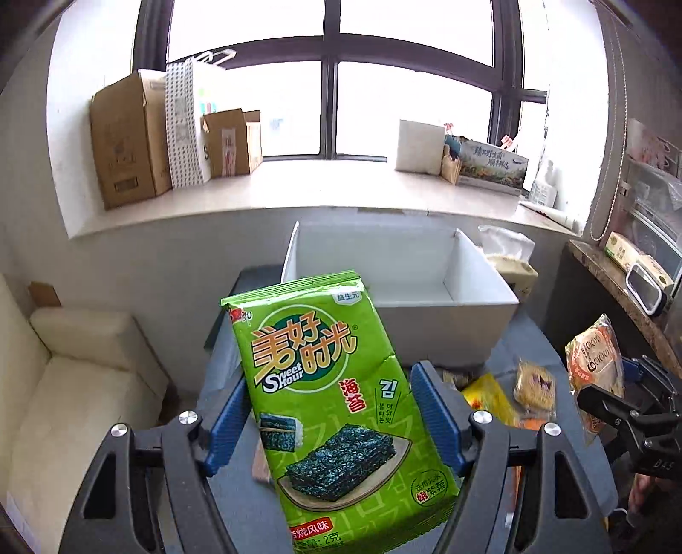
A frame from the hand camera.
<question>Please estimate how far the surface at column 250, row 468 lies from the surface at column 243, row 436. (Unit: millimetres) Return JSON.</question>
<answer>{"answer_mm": 40}</answer>
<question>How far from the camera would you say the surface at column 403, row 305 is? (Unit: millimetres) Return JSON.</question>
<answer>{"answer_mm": 259}</answer>
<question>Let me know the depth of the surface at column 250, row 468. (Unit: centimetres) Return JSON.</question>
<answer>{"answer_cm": 22.5}</answer>
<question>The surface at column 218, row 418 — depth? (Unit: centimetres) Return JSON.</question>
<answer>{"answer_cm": 7.5}</answer>
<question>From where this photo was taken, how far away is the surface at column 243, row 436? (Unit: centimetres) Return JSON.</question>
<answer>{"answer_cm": 25.4}</answer>
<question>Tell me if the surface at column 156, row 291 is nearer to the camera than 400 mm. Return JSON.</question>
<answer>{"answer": false}</answer>
